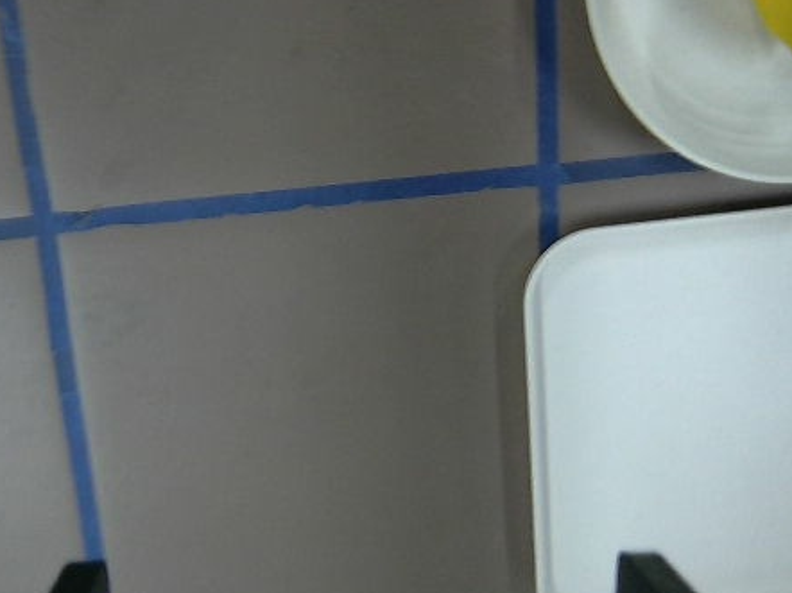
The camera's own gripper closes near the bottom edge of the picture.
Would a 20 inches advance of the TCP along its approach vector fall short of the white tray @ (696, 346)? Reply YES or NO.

NO

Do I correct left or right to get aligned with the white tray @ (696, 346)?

Right

